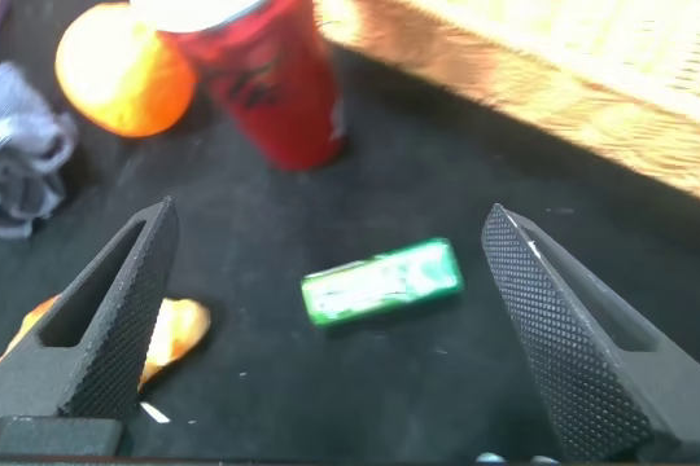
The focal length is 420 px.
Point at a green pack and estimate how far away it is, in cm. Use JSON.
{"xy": [407, 276], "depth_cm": 22.2}
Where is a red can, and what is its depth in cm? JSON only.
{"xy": [252, 43], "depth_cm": 13.8}
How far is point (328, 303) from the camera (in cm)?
22.9
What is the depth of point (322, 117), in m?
0.210
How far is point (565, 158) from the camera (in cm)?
23.2
